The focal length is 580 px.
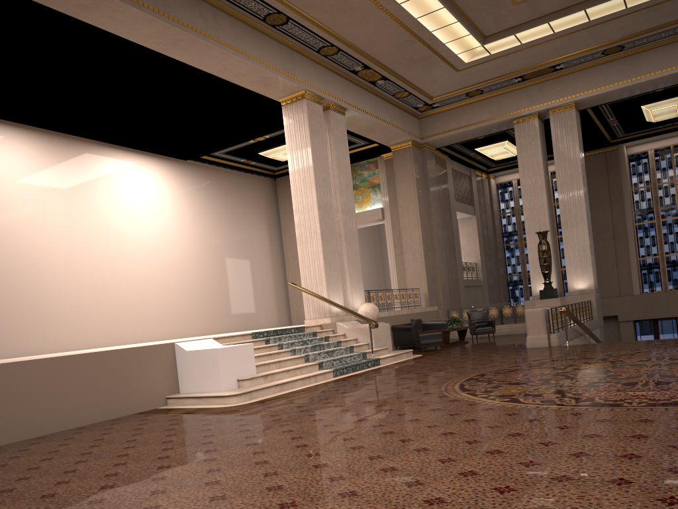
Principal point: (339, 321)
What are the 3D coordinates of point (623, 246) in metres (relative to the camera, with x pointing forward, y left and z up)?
(22.02, -10.73, 2.81)

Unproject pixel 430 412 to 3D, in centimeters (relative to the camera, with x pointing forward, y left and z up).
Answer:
(599, -93, -93)

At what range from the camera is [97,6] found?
30.1 feet

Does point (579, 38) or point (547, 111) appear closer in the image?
point (579, 38)

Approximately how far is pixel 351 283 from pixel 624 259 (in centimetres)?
1301

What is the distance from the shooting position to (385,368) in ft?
37.2

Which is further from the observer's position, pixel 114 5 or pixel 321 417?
pixel 114 5

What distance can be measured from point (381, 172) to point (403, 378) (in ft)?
39.5

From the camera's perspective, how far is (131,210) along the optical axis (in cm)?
1597

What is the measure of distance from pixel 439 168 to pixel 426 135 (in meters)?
1.68

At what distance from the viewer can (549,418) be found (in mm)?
5069

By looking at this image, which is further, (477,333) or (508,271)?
(508,271)

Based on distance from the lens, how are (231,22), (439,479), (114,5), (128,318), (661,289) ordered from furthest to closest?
(661,289) → (128,318) → (231,22) → (114,5) → (439,479)

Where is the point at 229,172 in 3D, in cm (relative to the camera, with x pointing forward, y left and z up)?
(1945, 365, 496)

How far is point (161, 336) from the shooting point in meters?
16.5

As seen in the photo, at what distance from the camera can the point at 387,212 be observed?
64.8ft

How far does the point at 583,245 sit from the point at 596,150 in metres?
7.76

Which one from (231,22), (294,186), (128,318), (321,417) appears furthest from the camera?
(128,318)

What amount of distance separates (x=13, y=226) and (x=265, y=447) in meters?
10.9

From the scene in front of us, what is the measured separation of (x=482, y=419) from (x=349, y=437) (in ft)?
4.02

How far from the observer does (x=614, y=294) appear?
73.0ft

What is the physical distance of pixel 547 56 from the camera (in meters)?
15.4

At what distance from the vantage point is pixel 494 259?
2432cm
